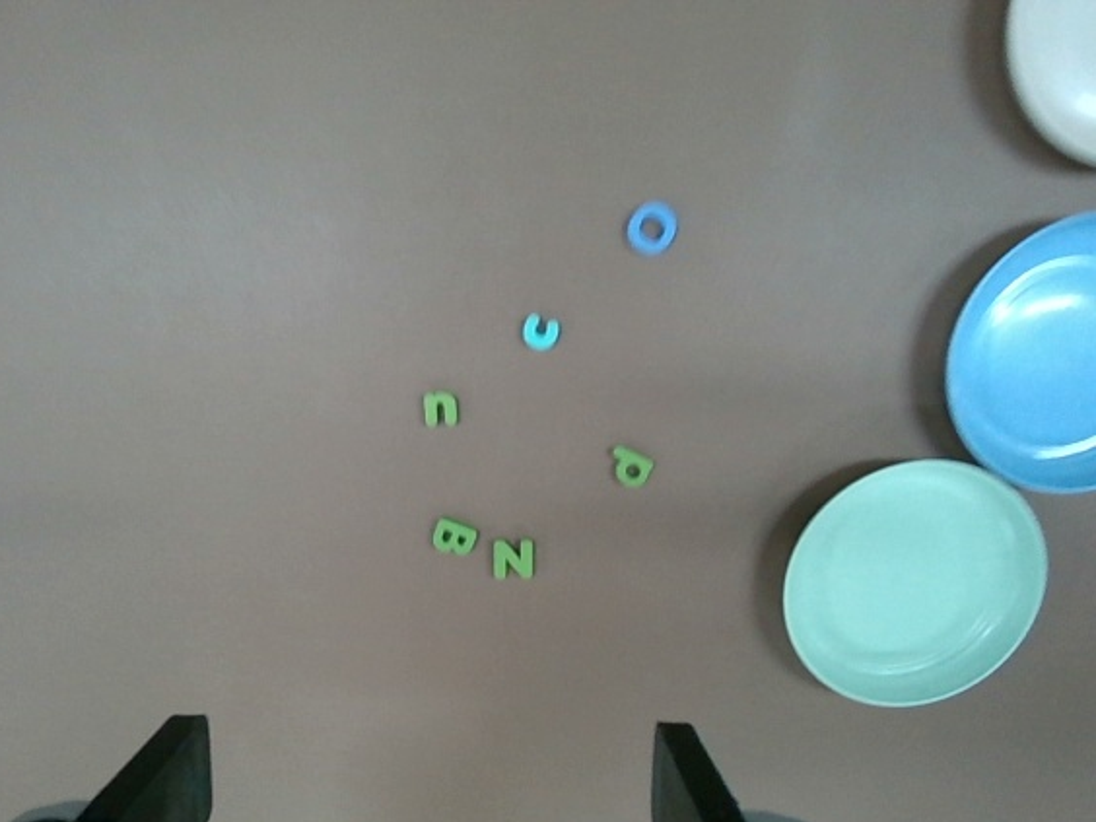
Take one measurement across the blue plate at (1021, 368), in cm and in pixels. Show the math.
True size ≈ 17.3 cm
Edge pixels: (1021, 243), (1021, 484)
Apparent size = 484 − 243 = 241 px
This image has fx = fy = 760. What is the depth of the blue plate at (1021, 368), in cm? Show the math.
Depth = focal length × true size ÷ apparent size = 760 × 17.3 ÷ 241 = 54.6 cm
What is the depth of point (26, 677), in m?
0.616
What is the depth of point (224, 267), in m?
0.543
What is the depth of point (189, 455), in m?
0.574
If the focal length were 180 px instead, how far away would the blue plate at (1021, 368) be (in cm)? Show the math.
Depth = focal length × true size ÷ apparent size = 180 × 17.3 ÷ 241 = 12.9 cm
